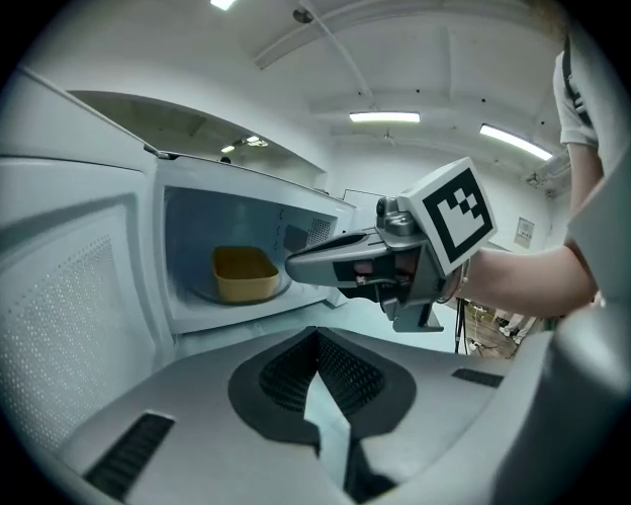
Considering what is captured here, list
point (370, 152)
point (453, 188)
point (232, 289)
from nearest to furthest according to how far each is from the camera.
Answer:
point (453, 188) → point (232, 289) → point (370, 152)

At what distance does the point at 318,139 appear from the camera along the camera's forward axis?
3170 millimetres

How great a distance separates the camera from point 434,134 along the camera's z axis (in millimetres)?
2110

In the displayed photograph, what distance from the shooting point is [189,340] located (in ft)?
0.59

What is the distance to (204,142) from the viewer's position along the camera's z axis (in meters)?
3.39

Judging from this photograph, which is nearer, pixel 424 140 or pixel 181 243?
pixel 181 243

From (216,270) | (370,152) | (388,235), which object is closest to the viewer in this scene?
(388,235)

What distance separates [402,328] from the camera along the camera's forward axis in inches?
5.42

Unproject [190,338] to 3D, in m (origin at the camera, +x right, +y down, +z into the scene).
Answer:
(-0.198, 0.136, 0.184)

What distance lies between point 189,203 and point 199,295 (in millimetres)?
237

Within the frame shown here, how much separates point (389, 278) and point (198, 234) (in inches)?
17.12

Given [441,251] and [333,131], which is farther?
[333,131]

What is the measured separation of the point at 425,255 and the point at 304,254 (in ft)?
0.36

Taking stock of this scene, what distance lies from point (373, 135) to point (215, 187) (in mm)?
4022

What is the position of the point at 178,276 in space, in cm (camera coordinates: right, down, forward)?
(-26.9, 4.7, 24.1)

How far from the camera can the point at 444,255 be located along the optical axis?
87 mm

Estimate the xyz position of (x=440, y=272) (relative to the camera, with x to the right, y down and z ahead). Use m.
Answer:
(0.090, 0.015, 0.092)

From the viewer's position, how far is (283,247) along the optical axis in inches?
17.73

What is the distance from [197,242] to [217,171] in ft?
0.97

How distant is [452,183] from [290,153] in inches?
143.27

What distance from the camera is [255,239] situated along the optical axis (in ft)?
1.48

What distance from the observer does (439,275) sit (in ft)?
0.31

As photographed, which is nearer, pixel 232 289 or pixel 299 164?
pixel 232 289
